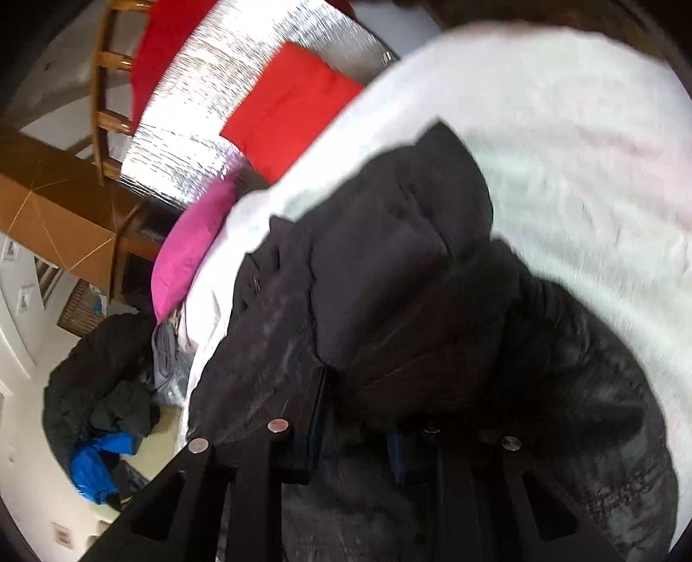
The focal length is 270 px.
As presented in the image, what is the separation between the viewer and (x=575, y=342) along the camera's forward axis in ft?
0.228

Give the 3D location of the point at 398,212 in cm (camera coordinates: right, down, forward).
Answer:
(2.7, -5.1, 14.0)

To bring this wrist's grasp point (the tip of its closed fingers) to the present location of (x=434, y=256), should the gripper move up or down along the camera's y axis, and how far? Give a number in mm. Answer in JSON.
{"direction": "up", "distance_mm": 57}

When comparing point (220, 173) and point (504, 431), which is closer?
point (504, 431)

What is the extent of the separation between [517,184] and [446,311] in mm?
117

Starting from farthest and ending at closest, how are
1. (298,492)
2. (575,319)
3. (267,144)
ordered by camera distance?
(267,144), (298,492), (575,319)

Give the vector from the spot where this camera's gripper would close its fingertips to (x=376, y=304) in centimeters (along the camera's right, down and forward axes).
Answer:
(1.1, -3.6, -1.0)

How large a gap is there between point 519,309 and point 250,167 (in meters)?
1.025

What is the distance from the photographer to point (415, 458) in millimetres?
70

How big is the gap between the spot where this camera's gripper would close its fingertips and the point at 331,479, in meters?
0.075

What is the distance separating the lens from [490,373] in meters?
0.086

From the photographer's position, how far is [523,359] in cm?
8.1

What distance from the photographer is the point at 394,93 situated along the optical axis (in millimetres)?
331

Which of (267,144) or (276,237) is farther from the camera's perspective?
(267,144)

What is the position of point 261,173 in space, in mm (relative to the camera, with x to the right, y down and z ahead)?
(-262, -387, 688)

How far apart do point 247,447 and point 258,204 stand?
63.0cm

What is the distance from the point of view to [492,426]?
3.29 inches

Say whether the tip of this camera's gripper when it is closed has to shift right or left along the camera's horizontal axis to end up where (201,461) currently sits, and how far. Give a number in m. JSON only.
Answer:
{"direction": "left", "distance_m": 0.045}

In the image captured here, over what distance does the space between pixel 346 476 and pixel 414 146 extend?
0.722ft

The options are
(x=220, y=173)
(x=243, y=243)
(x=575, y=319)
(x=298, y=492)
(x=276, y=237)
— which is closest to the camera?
(x=575, y=319)

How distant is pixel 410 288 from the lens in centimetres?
11.3

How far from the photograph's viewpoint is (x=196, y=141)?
71.3 centimetres

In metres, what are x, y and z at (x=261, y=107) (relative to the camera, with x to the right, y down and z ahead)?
(-0.267, -0.594, 0.611)

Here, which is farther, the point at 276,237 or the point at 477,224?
the point at 276,237

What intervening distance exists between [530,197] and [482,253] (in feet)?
0.261

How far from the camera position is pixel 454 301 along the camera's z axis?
3.62 inches

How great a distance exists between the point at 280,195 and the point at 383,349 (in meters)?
0.516
